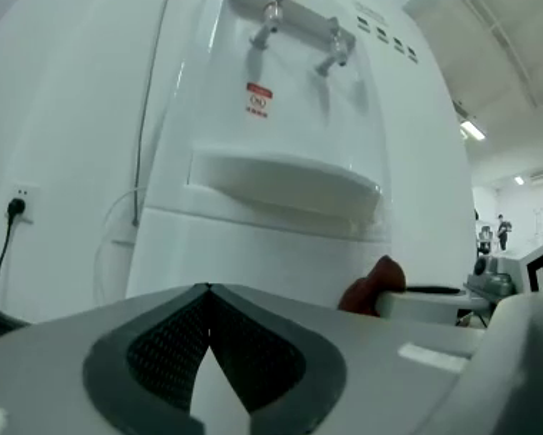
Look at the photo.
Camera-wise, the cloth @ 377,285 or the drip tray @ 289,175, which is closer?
drip tray
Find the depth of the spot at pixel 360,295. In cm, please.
20.7
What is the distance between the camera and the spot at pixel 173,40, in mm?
429
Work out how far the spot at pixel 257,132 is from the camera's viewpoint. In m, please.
0.228
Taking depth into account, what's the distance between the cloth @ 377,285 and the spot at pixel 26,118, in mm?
734
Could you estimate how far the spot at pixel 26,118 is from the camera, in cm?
26.3
